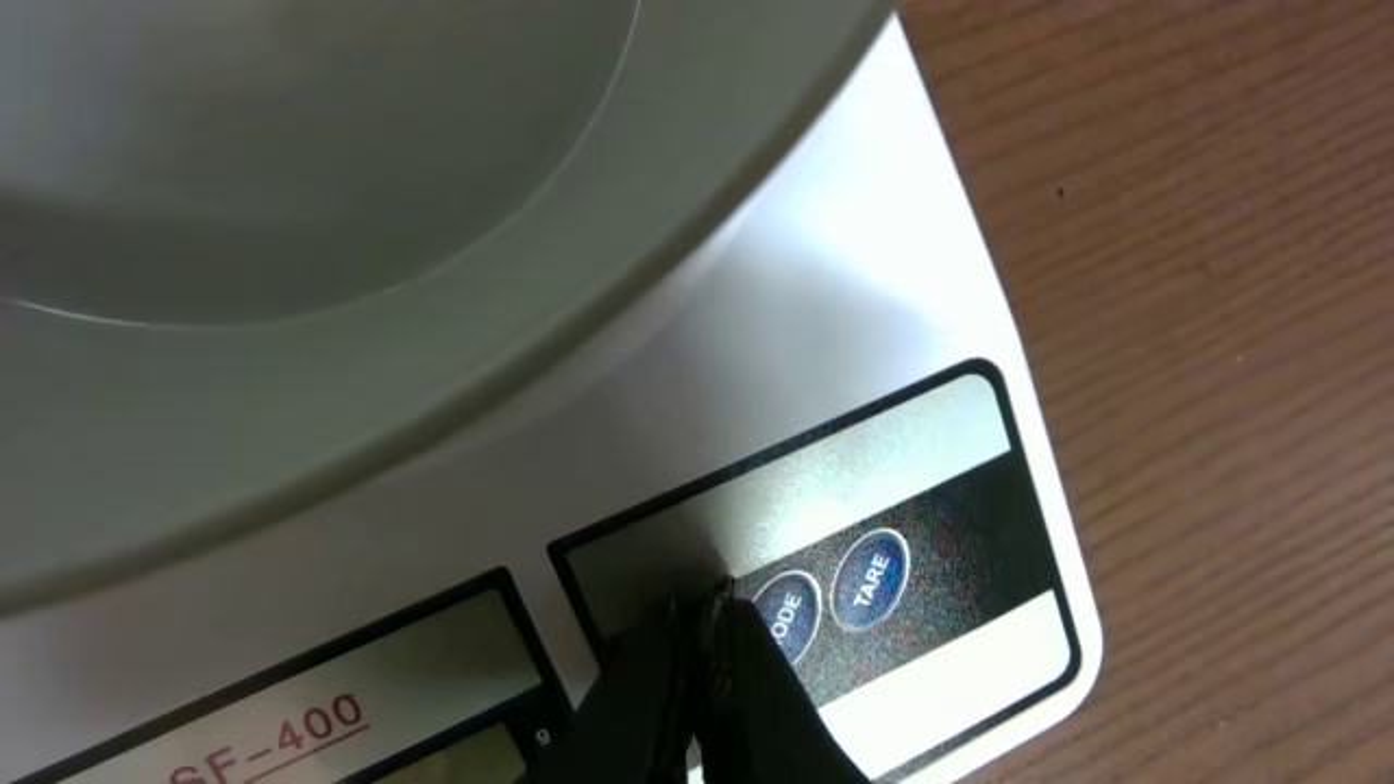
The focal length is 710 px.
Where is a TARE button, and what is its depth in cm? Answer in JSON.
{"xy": [874, 578], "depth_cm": 10.2}
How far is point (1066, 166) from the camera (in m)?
0.13
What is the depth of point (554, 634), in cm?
9.2
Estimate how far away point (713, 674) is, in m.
0.09
